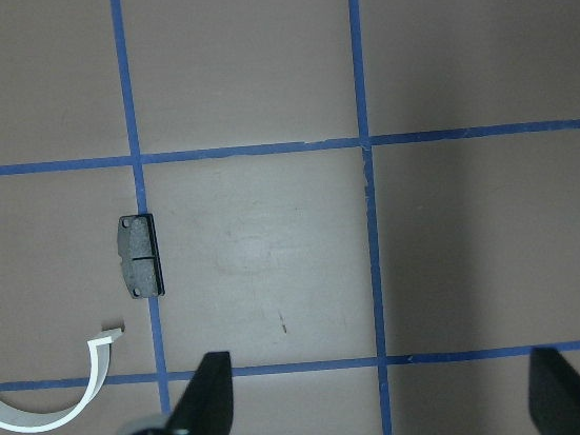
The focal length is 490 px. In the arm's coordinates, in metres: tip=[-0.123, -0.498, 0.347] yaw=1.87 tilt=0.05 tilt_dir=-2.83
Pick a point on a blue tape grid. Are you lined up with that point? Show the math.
Blue tape grid: at (365, 140)
Going straight down, the gripper lands at: (354, 218)
Offset right in the picture ≈ 0.013 m
Offset up in the picture ≈ 0.081 m
Picture right, in the arm's axes = (cos(yaw), sin(yaw)) = (cos(1.87), sin(1.87)) = (-0.295, 0.956)
Picture up, in the arm's axes = (-sin(yaw), cos(yaw)) = (-0.956, -0.295)
Move = offset right · picture right + offset up · picture up = 0.013 · (-0.295, 0.956) + 0.081 · (-0.956, -0.295) = (-0.081, -0.011) m
New position = tip + move = (-0.123, -0.498) + (-0.081, -0.011) = (-0.204, -0.509) m
Distance to move = √((-0.081)² + (-0.011)²) = 0.082 m
Lined up (within 0.02 m)? 0.082 ≥ 0.02, so no
